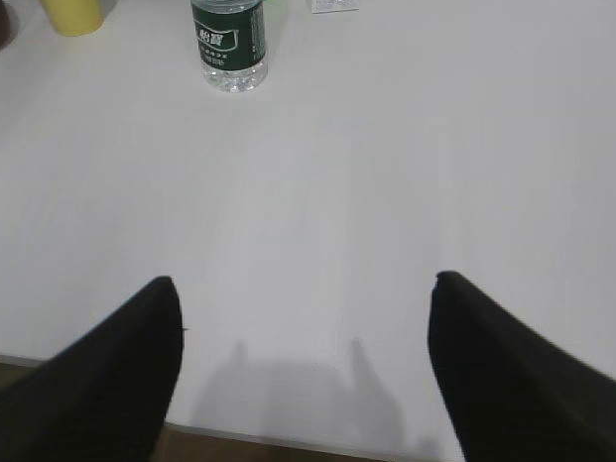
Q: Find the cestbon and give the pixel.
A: (229, 41)
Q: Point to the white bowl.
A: I don't see any white bowl in this image.
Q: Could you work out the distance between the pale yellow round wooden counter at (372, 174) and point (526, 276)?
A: The camera can't see the pale yellow round wooden counter from here.
